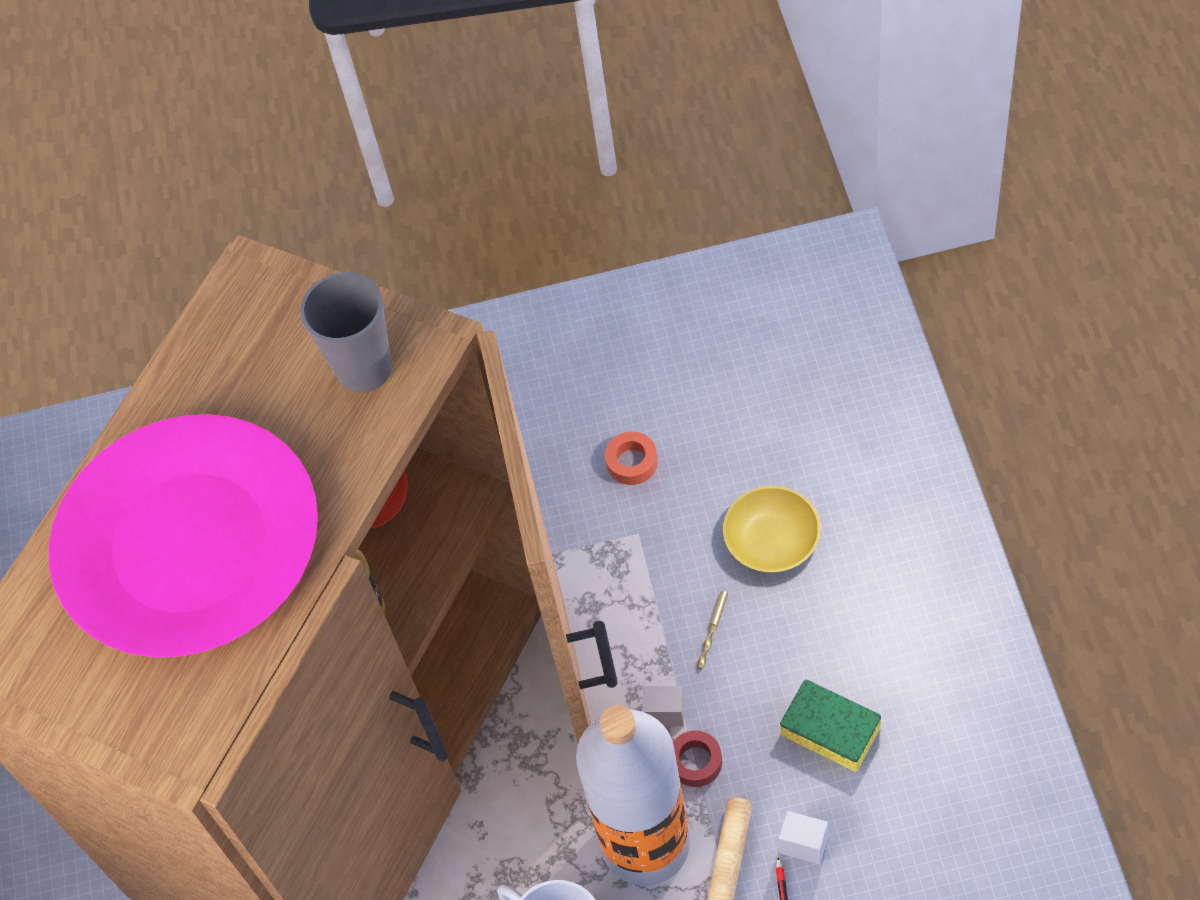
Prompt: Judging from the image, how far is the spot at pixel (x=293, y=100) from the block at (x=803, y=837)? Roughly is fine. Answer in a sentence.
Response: In the real scene, the spot at pixel (x=293, y=100) and the block at (x=803, y=837) are separated by 204 centimetres, point to point.

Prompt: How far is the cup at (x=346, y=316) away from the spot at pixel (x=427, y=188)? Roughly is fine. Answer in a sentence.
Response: The direct distance between the cup at (x=346, y=316) and the spot at pixel (x=427, y=188) works out to 182 centimetres.

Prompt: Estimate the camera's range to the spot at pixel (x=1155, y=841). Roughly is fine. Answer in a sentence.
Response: Relative to the camera, the spot at pixel (x=1155, y=841) sits at a depth of 280 centimetres.

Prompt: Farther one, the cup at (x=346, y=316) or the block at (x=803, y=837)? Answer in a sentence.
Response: Checking the cup at (x=346, y=316) against the block at (x=803, y=837), the farther from the camera turns out to be the block.

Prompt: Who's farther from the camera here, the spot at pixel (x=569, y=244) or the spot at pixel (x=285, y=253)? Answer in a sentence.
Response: Depth comparison of the spot at pixel (x=569, y=244) and the spot at pixel (x=285, y=253): the farther is the spot at pixel (x=569, y=244).

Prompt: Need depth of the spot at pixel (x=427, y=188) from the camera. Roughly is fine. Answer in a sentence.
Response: Seen from the camera, the spot at pixel (x=427, y=188) lies at a depth of 348 centimetres.

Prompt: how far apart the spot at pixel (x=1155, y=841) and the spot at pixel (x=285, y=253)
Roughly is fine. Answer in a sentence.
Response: A straight line from the spot at pixel (x=1155, y=841) to the spot at pixel (x=285, y=253) would be 161 centimetres long.

